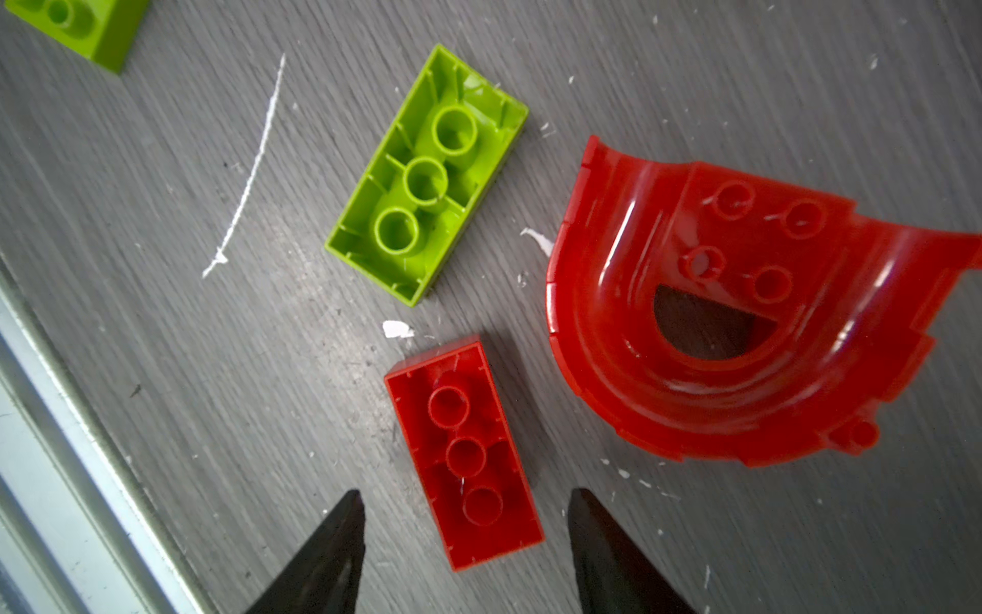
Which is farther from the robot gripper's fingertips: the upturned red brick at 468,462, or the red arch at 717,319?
the red arch
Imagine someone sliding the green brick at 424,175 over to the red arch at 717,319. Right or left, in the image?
right
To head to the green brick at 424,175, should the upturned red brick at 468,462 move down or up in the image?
up
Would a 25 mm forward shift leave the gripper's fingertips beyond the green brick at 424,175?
no
